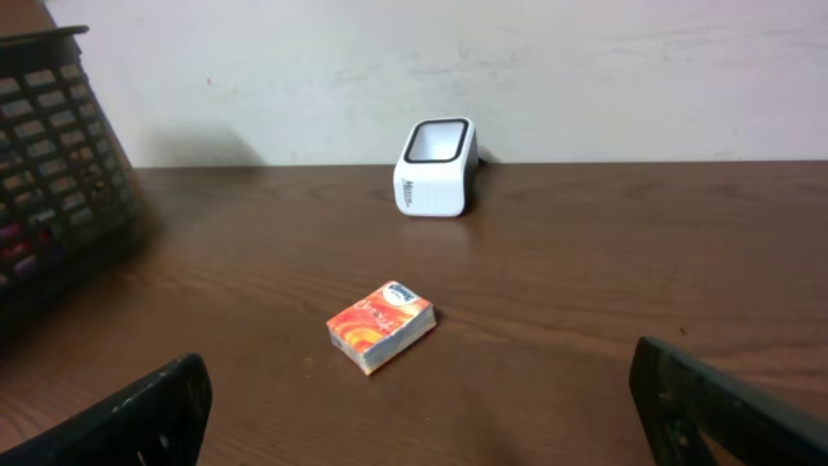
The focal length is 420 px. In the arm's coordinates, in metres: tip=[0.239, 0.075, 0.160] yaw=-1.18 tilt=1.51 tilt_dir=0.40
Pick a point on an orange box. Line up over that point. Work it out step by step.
Orange box: at (375, 329)
Going straight down, the gripper lands: below the image
Offset right in the image ≈ -0.054 m
Offset up in the image ≈ 0.181 m
Image right, in the arm's axes = (cos(yaw), sin(yaw)) = (cos(-1.18), sin(-1.18)) = (0.381, -0.925)
Image up, in the arm's axes = (-sin(yaw), cos(yaw)) = (0.925, 0.381)
Move = offset right * image right + offset up * image up = -0.054 * (0.381, -0.925) + 0.181 * (0.925, 0.381) = (0.147, 0.119) m
Target = tip + move = (0.239, 0.075) + (0.147, 0.119) = (0.386, 0.194) m
Length of the move = sqrt(0.147^2 + 0.119^2) = 0.189 m
Lined up before the move (within 0.02 m)? 0.189 >= 0.02, so no
